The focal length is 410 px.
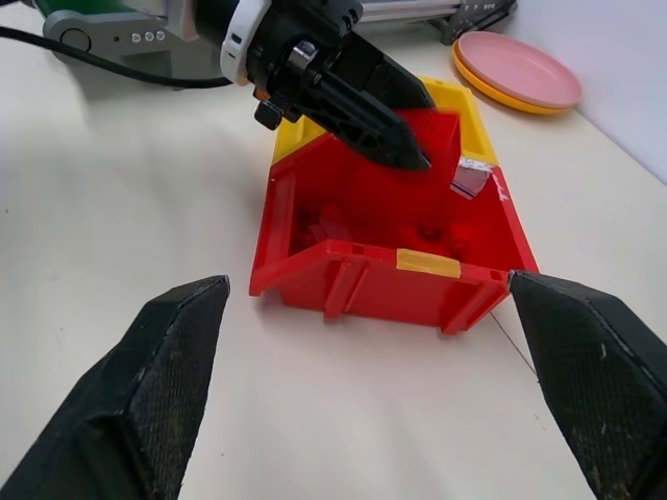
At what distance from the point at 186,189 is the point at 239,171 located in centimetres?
4.8

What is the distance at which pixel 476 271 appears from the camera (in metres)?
0.237

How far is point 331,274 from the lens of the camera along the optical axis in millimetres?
238

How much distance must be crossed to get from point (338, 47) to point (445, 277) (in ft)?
0.437

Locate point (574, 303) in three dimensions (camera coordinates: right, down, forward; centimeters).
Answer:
(4.6, 1.0, 7.6)

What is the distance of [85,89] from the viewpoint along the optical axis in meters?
0.375

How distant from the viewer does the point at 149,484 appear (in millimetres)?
62

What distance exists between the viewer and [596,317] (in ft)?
0.232

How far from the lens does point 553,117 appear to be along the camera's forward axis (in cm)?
57.8

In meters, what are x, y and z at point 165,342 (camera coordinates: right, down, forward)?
(-0.026, 0.015, 0.067)

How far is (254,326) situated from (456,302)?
13.0 centimetres

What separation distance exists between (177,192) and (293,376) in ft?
0.570

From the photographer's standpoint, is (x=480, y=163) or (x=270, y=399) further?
(x=480, y=163)

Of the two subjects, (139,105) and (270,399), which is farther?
(139,105)

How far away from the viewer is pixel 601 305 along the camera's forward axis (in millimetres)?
73

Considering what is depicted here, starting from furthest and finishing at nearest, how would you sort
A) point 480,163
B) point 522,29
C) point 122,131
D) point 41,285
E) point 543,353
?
point 522,29 → point 122,131 → point 480,163 → point 41,285 → point 543,353

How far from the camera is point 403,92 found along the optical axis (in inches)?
9.12

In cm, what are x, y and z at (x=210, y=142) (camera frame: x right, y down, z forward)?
(-10.5, -9.7, 36.8)

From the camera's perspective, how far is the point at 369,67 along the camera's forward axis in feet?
0.746

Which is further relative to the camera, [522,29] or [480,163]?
[522,29]

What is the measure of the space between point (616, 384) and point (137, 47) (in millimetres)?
411

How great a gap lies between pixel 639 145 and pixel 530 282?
0.623 meters

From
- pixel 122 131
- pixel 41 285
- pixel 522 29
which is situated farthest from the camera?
pixel 522 29
